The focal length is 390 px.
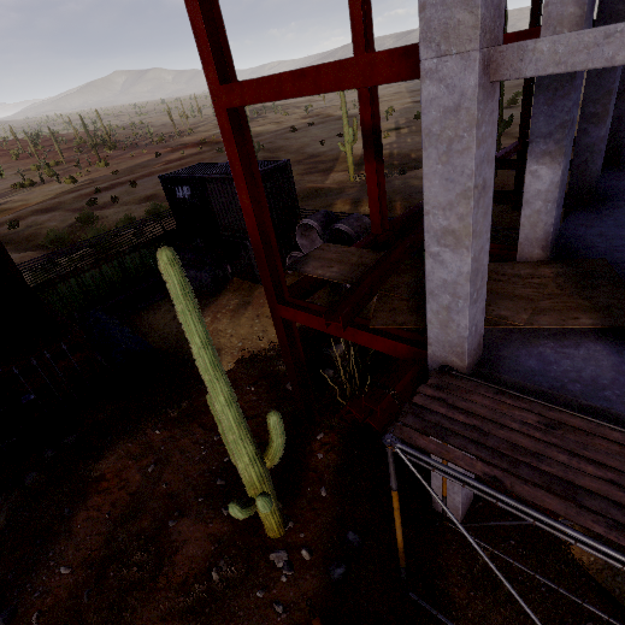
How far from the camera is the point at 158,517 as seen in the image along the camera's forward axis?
8810mm

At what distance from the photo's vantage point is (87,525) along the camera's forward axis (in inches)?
356

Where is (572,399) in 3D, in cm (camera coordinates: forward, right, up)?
(489, 341, -113)

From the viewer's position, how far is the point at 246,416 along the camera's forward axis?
37.1 feet

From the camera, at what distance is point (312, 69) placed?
4913mm

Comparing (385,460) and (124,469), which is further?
(124,469)

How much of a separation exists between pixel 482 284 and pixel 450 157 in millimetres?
1806

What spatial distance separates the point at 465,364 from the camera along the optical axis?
5.42m

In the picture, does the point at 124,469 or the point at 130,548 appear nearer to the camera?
the point at 130,548

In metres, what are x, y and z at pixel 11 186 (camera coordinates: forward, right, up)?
(77.16, -57.94, 24.40)

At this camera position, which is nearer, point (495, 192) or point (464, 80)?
point (464, 80)

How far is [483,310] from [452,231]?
1467 millimetres

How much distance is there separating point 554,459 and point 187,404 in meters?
10.2

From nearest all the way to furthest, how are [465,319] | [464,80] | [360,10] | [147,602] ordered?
[464,80], [465,319], [147,602], [360,10]

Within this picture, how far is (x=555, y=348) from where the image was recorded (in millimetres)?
5710

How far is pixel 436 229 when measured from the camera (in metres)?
4.70

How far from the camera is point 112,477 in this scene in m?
10.1

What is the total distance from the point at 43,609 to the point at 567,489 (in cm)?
955

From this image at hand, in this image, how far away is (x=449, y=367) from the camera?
5.42 m

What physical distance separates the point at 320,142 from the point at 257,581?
225 feet

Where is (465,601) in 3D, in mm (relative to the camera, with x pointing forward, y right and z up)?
(6322, 2581, -4858)

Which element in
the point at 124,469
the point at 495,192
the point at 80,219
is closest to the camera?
the point at 124,469

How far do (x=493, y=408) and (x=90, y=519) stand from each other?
939 centimetres
